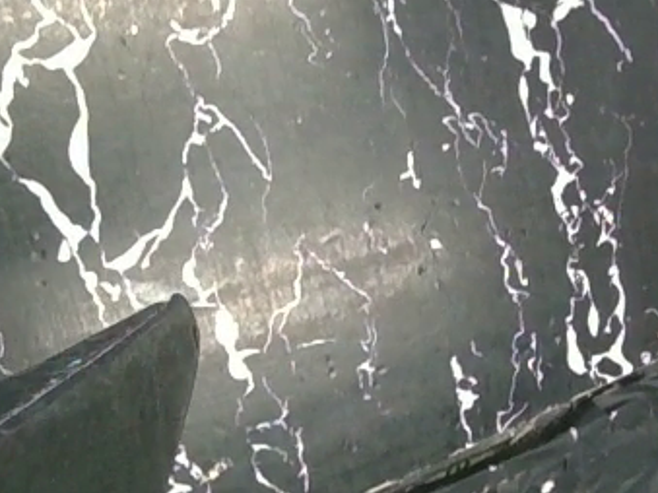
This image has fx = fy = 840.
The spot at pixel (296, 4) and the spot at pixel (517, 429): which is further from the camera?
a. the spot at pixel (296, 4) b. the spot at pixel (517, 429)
b.
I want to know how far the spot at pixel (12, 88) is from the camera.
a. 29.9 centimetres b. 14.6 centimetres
a.
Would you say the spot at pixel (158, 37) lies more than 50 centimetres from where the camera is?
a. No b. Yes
a.
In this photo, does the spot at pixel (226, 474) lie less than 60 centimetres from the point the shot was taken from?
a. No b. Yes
b.
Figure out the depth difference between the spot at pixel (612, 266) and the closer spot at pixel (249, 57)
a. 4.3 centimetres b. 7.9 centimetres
b.
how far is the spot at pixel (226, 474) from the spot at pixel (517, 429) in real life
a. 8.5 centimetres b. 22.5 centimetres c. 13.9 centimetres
c.
